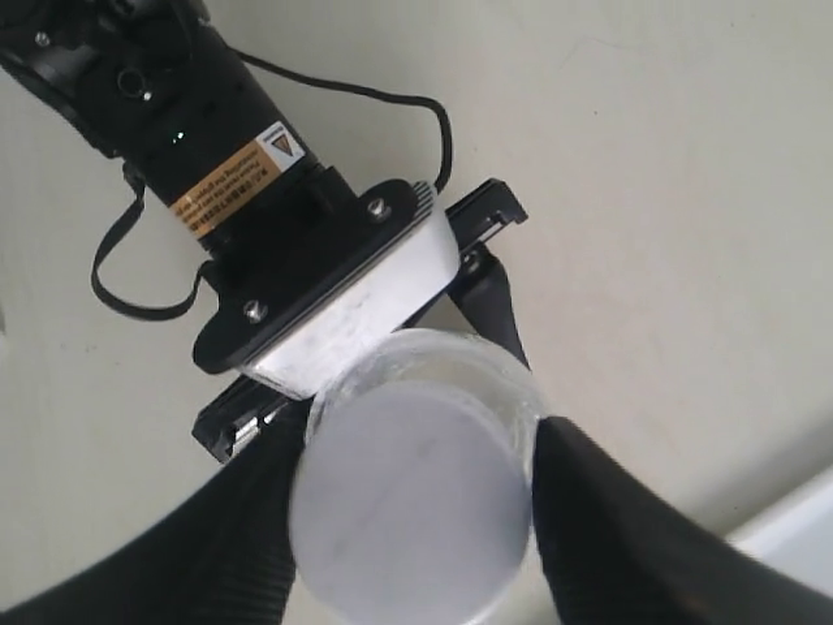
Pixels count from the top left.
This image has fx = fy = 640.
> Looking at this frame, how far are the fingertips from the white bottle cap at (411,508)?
The Euclidean distance from the gripper fingertips to the white bottle cap at (411,508) is 0.8 in.
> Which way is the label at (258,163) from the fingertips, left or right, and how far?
With respect to the gripper tips, the lateral displacement of the label at (258,163) is 2.2 in left.
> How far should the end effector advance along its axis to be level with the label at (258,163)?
Only counting the approach direction, the label at (258,163) is forward of the fingertip plane by 5.3 in.
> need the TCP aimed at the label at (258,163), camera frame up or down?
Pointing the TCP at the label at (258,163) means moving it in the image up.
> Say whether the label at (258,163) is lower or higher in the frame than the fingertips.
In the frame, the label at (258,163) appears higher than the fingertips.
